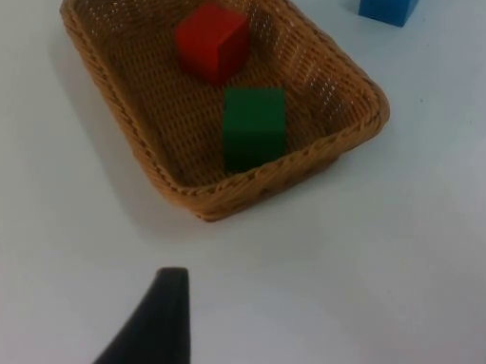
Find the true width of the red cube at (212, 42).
0.075 m
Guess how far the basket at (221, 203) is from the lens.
0.411 m
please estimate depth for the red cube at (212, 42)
0.515 m
